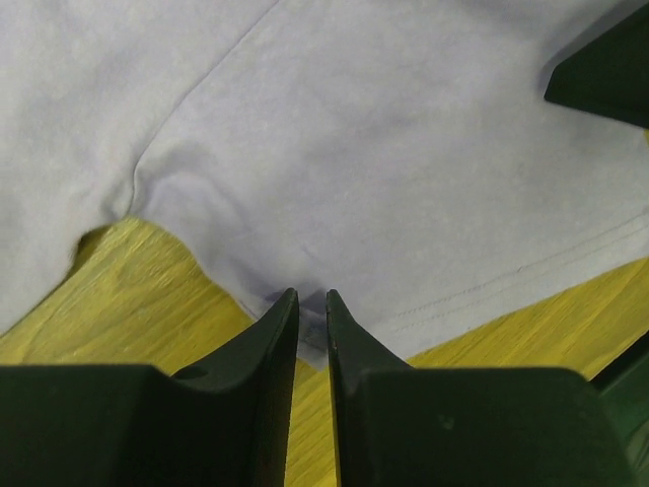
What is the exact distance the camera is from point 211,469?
0.053 m

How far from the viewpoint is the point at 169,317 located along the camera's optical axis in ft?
0.473

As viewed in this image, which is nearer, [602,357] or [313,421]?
[313,421]

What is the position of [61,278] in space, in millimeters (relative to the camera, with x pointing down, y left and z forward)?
(10, 89, 132)

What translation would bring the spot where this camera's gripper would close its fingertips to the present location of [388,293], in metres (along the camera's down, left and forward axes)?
(0.000, -0.031, 0.013)

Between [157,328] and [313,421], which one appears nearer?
[157,328]

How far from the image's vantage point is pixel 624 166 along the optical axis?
172mm

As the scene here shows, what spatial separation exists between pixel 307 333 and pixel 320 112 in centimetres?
8.3

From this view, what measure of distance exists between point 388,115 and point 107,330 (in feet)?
0.416

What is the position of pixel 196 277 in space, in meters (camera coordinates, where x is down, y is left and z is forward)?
(0.010, 0.047, 0.143)

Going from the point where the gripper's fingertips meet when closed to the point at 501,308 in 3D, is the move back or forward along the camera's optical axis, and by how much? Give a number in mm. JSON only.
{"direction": "forward", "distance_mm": 27}

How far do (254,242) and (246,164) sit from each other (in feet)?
0.091

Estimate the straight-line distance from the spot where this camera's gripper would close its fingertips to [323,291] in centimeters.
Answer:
0.7

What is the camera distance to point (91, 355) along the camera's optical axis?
0.141m

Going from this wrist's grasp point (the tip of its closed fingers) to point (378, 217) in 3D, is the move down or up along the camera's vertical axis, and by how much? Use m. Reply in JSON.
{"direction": "up", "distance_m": 0.031}

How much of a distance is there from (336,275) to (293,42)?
0.274 ft

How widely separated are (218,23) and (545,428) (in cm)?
13.6

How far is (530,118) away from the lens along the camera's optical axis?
15.7 centimetres

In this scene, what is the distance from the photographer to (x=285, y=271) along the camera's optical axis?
0.149m

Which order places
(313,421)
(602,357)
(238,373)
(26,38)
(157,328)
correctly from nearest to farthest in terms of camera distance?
(238,373) → (26,38) → (157,328) → (313,421) → (602,357)

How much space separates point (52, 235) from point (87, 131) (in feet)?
0.118

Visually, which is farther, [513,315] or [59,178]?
[513,315]

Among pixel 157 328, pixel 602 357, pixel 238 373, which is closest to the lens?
pixel 238 373

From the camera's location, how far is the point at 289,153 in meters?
0.139

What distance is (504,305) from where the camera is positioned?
176 mm

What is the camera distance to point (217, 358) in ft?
0.271

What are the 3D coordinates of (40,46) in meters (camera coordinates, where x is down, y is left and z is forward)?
(-0.059, 0.084, 0.115)
